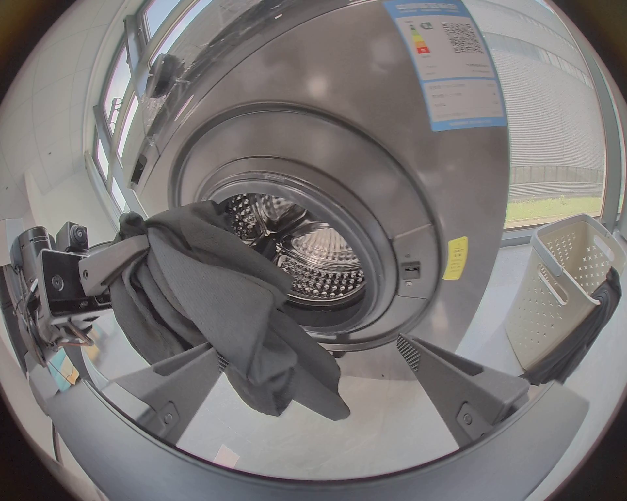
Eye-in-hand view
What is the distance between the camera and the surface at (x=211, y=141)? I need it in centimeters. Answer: About 15.6 cm.
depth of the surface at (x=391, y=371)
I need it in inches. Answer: 14.4 in.
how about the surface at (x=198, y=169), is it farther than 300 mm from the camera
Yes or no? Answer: no
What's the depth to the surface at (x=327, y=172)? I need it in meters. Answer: About 0.148 m.
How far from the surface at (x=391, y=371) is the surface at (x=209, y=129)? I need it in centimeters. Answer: Close to 59.6 cm.
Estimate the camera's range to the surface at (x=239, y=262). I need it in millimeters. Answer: About 116 mm.
